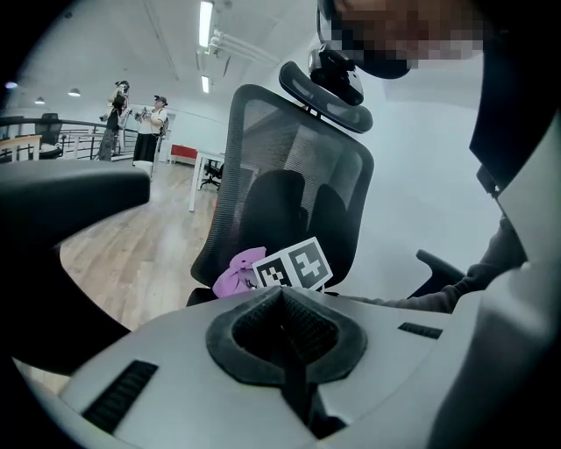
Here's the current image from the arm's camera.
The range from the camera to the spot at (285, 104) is 30.5 cm.
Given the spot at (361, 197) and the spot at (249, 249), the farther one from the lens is the spot at (361, 197).
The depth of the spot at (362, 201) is 41.9 cm.
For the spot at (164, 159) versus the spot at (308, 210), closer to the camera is the spot at (308, 210).
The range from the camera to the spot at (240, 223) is 28.2 cm.
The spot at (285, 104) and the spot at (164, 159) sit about 447.5 cm from each other.
